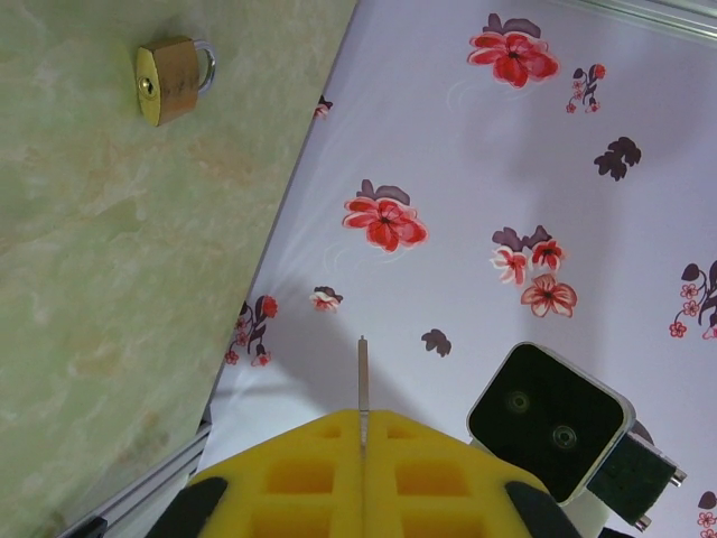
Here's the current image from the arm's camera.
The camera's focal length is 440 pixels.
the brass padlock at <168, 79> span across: 5 centimeters
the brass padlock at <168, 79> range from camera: 27 centimeters
